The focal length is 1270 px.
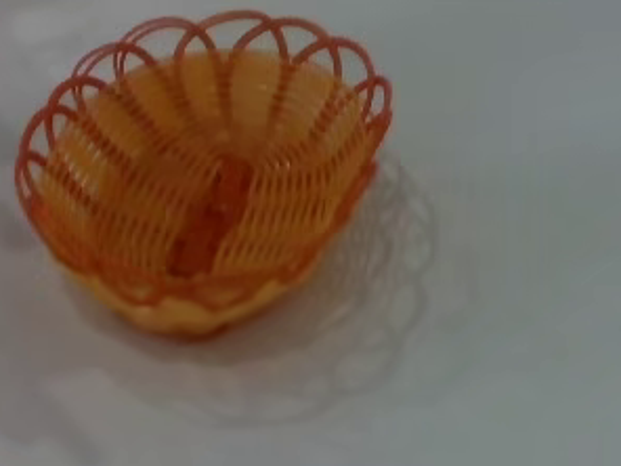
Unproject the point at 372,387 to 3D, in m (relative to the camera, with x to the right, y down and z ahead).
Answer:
(0.020, 0.050, 0.406)

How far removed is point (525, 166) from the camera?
1.684ft

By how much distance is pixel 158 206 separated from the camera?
442 mm

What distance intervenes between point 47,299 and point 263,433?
0.099 m

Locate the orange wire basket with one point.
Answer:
[206, 173]

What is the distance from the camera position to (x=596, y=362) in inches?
16.47

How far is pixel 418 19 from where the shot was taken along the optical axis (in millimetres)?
616

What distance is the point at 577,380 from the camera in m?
0.411

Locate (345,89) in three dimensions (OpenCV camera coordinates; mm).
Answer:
(13, -52, 461)

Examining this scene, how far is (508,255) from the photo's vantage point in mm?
466

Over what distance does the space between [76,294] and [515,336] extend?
15.1cm

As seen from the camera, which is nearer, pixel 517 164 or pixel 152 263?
pixel 152 263

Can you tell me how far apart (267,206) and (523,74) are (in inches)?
7.29

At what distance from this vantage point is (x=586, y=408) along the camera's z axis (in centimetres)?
40.1

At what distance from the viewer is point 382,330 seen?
428 millimetres

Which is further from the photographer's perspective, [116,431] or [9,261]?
[9,261]

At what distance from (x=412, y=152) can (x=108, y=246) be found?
0.151 metres

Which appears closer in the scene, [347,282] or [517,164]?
[347,282]
